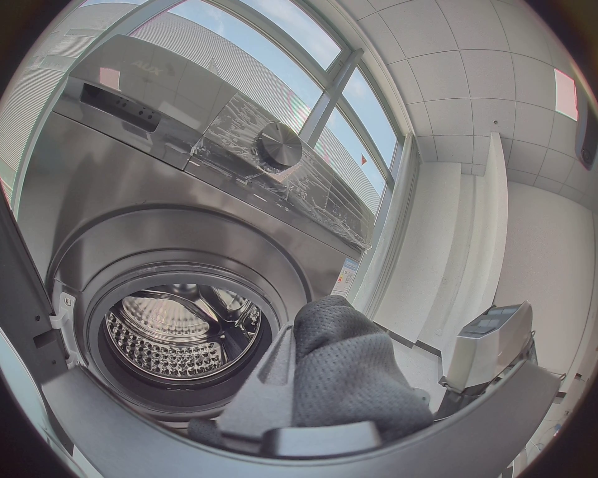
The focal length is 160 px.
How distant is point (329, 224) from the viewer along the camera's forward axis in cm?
26.4

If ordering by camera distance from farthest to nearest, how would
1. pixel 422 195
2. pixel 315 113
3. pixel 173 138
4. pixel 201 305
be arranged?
pixel 422 195
pixel 315 113
pixel 201 305
pixel 173 138

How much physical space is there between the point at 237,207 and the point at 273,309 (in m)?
0.166

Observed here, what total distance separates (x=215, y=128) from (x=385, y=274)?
2.224 m

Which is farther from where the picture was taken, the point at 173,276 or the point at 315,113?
the point at 315,113

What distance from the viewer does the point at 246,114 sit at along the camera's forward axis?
0.154 m

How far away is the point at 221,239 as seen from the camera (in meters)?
0.181

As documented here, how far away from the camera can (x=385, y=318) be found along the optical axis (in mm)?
1983

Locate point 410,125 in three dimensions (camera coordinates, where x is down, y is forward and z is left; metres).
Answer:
(-1.572, 1.669, -1.556)

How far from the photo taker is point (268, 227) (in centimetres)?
20.4

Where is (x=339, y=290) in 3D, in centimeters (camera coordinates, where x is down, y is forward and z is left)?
(11.4, 33.8, -8.9)

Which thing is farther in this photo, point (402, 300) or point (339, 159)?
point (402, 300)

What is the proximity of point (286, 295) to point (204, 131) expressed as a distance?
0.251m

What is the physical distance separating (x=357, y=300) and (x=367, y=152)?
1.675 metres

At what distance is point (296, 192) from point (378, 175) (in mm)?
2032

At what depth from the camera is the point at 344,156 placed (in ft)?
4.421

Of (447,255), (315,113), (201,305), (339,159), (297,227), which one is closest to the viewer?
(297,227)

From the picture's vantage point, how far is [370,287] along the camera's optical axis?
1.709 m

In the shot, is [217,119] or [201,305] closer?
[217,119]

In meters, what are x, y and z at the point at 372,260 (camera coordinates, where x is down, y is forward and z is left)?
(0.258, 1.786, -0.855)

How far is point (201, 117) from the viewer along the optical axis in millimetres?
122

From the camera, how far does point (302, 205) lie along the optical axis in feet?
0.727

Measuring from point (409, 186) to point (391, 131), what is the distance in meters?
0.822
